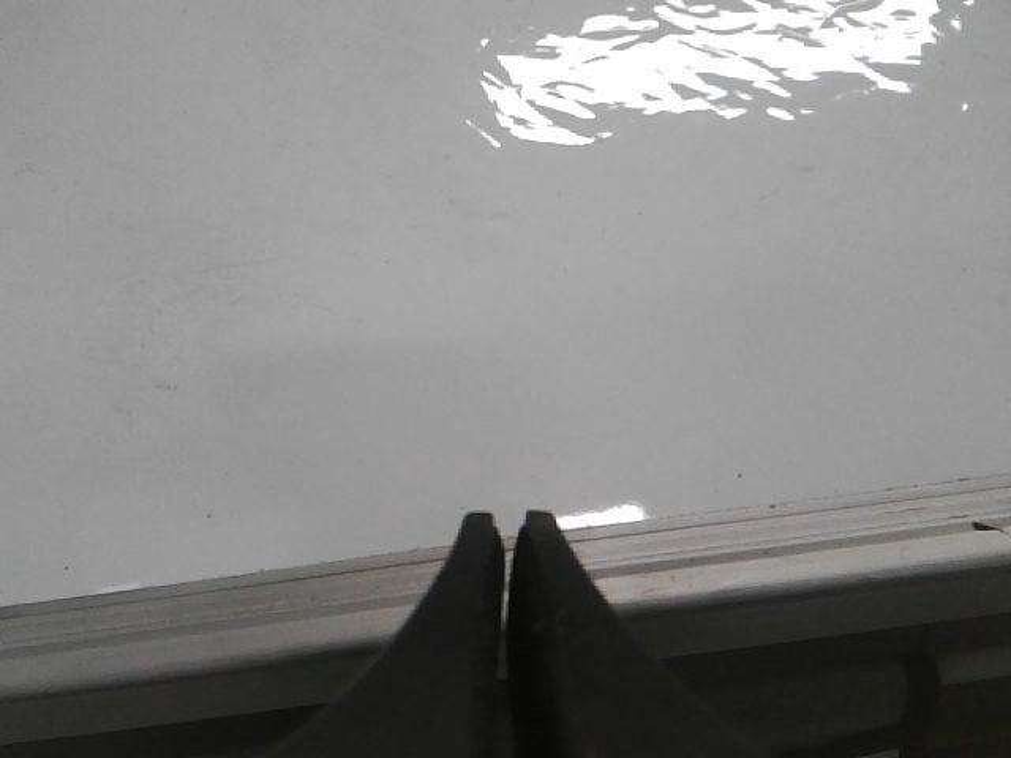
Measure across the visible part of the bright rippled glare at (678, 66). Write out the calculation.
Actual size: about 12.1 cm
Opposite edges: (485, 90), (941, 34)
Size in pixels = sqrt((941 - 485)^2 + (90 - 34)^2) = 459 px
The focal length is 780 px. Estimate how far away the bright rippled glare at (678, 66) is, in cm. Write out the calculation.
Distance = focal length * actual size / size in pixels = 780 * 12.1 / 459 = 20.6 cm
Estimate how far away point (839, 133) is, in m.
0.20
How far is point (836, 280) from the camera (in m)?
0.19
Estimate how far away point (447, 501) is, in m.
0.18
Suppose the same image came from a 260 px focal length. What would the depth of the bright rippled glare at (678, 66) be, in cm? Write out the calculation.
Distance = focal length * actual size / size in pixels = 260 * 12.1 / 459 = 6.9 cm
